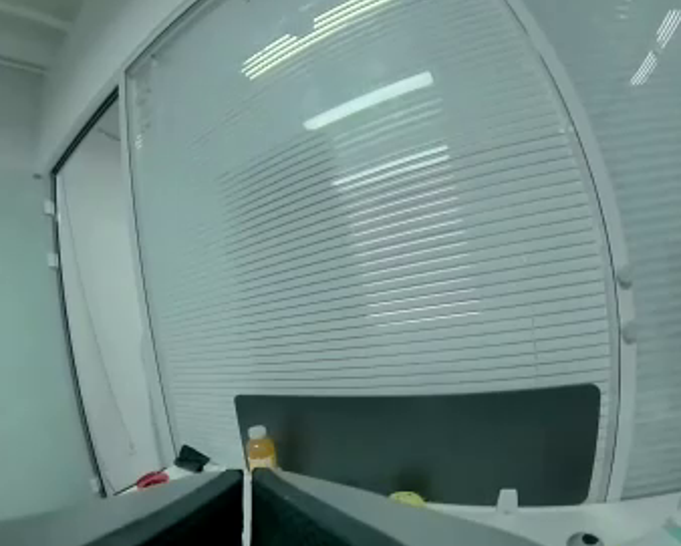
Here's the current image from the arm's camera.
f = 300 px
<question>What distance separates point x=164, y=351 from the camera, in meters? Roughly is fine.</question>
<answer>0.85 m</answer>
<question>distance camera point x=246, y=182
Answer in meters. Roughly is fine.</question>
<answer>0.75 m</answer>
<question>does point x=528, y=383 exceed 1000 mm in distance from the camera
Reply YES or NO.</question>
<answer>NO</answer>
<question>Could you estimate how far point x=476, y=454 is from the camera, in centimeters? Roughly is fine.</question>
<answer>50 cm</answer>
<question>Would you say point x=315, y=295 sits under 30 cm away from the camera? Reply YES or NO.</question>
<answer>NO</answer>
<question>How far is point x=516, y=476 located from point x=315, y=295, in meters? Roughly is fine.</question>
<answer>0.53 m</answer>
